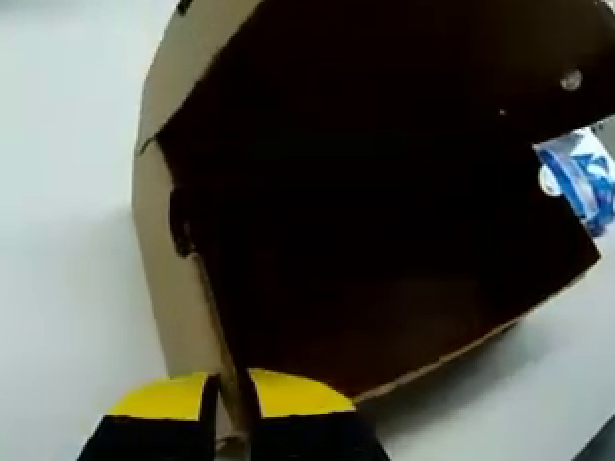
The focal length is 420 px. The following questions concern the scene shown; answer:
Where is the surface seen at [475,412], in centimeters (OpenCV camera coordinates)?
(12.0, 12.6, 25.5)

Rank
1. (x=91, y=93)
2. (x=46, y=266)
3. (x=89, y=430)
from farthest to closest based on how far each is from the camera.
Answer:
(x=91, y=93), (x=46, y=266), (x=89, y=430)

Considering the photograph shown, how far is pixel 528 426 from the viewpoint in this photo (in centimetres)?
26.6

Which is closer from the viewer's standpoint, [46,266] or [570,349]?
[46,266]

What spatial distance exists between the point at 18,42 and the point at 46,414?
0.317 metres

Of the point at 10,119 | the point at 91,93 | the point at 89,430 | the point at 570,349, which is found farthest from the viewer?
the point at 570,349

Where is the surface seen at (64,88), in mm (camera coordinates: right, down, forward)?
(-187, -110, 272)

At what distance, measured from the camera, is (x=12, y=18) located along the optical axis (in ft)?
0.969

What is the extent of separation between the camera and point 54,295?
0.190m

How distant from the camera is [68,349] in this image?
0.179 metres

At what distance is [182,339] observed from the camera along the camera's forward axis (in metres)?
0.153

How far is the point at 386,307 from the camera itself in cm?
26.4

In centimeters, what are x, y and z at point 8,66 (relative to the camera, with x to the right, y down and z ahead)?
(-24.2, -13.3, 26.1)

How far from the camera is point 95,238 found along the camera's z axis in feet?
0.718

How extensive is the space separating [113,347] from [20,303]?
5.5 centimetres

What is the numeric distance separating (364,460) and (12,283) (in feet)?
0.655

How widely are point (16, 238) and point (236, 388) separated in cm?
17.4

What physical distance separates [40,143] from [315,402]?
250mm

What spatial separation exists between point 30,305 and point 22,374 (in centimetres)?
3.9

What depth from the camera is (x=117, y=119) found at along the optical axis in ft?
0.906

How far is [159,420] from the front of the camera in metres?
0.083

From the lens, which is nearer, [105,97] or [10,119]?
[10,119]

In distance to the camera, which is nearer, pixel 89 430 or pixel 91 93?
pixel 89 430
